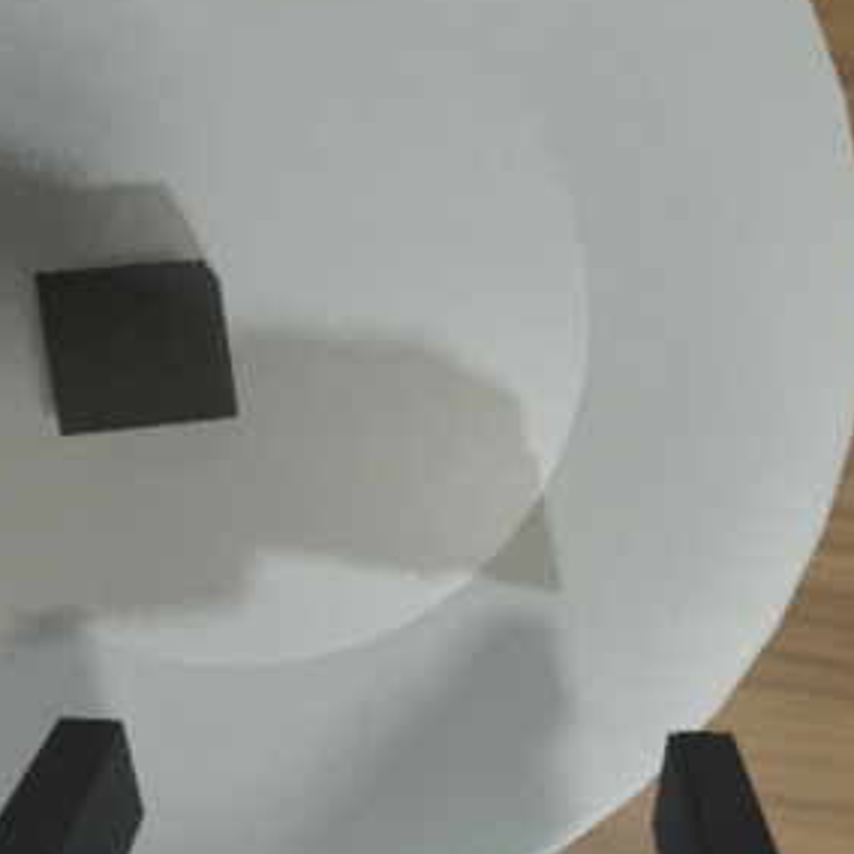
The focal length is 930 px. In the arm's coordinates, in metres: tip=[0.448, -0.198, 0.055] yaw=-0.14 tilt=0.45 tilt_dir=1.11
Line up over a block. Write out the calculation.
Block: at (136, 347)
Where the gripper would land: (379, 679)
Error right in the picture ≈ -0.041 m
Error up in the picture ≈ 0.062 m
Picture right, in the arm's axes = (cos(yaw), sin(yaw)) = (cos(-0.14), sin(-0.14)) = (0.990, -0.140)
Picture up, in the arm's axes = (-sin(yaw), cos(yaw)) = (0.140, 0.990)
Move = error right * picture right + error up * picture up = -0.041 * (0.990, -0.140) + 0.062 * (0.140, 0.990) = (-0.032, 0.067) m
Target = tip + move = (0.448, -0.198) + (-0.032, 0.067) = (0.416, -0.131) m
Length of the move = sqrt((-0.032)^2 + 0.067^2) = 0.074 m
Lined up to begin with (within 0.02 m)? 0.074 >= 0.02, so no
